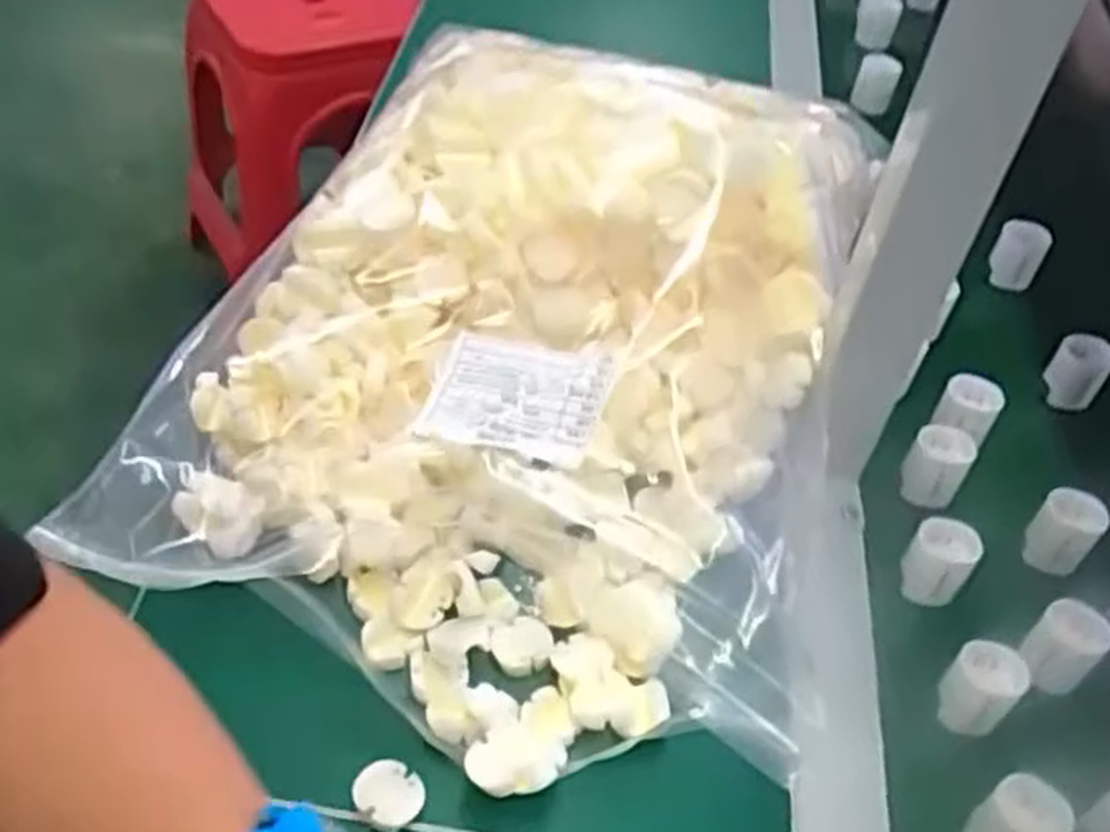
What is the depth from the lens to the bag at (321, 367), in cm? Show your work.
Edges: (39, 521), (805, 515)
True span across the view ≈ 37.5 cm
Span in pixels = √((805 − 39)² + (521 − 515)²) = 766 px
Focal length ≈ 1060 px
Distance from the camera = focal length × true span ÷ span in pixels = 1060 × 37.5 ÷ 766 = 51.9 cm
